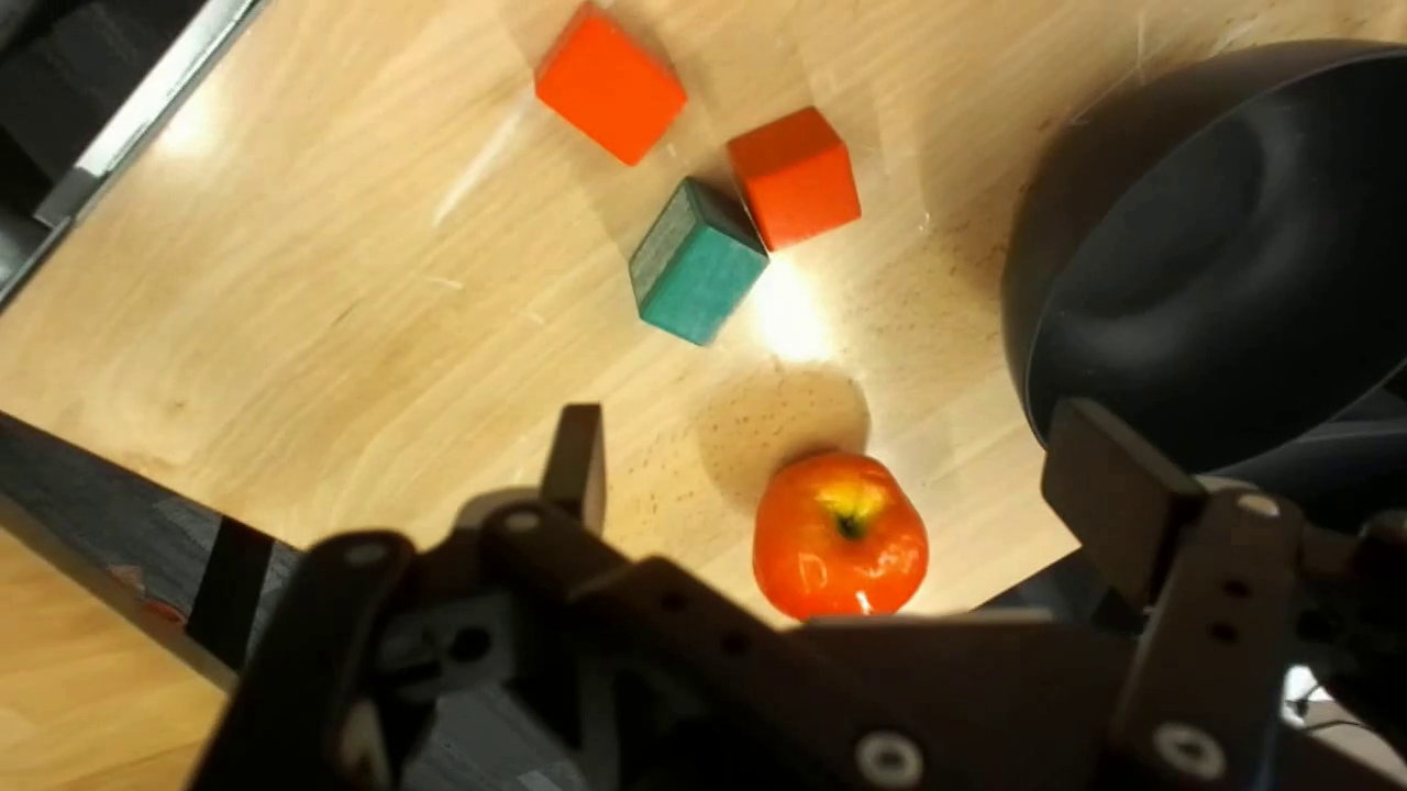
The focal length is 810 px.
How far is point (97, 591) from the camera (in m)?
0.56
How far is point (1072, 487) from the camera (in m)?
0.15
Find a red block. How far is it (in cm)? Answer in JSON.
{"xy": [788, 155], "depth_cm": 24.8}
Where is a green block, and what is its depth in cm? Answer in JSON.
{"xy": [700, 254], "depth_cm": 25.3}
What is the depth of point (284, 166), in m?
0.25
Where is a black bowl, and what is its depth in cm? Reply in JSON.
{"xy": [1204, 281], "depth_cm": 32.5}
